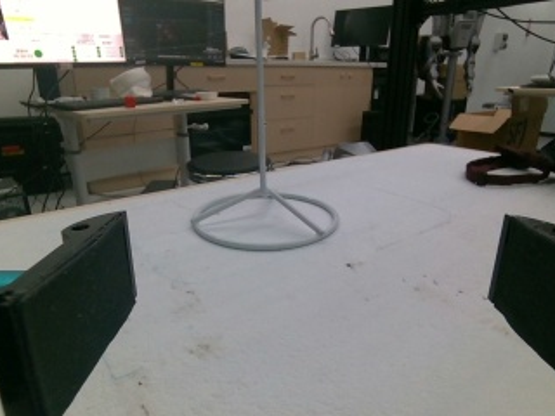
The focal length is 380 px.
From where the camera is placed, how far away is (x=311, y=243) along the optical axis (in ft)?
1.02

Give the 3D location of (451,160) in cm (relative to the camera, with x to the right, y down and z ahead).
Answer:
(27.6, -7.6, 59.7)

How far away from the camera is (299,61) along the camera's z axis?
3090mm

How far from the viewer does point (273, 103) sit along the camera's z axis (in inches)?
120.80

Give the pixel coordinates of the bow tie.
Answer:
(505, 170)

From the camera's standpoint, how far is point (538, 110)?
2226 millimetres

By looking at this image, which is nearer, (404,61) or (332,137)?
(404,61)

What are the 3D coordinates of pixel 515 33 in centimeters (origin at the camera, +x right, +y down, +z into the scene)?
(272.9, -199.6, 429.7)

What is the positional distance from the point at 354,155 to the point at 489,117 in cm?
81.8

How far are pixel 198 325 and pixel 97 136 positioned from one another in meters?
2.33

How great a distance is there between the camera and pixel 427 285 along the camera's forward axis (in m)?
0.25

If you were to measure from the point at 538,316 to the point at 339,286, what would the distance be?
17.4cm

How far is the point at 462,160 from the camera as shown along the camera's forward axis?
597 mm

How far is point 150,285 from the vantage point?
0.25m

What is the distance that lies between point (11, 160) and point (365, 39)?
3082 mm

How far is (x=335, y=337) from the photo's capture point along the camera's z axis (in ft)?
0.67

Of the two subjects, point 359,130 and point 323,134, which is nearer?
point 323,134

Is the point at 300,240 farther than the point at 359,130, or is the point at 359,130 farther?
the point at 359,130
